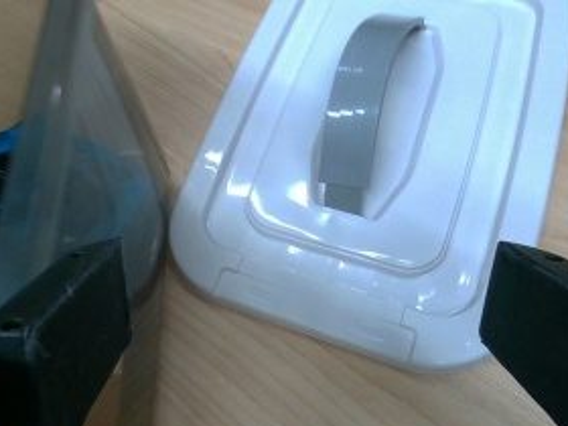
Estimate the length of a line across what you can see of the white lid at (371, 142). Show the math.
Real size: about 17.2 cm
Opposite edges: (228, 91), (545, 204)
Size in pixels = sqrt((545 - 228)^2 + (204 - 91)^2) = 337 px
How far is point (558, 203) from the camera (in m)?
0.210
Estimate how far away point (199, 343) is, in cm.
21.2
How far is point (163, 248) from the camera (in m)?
0.226
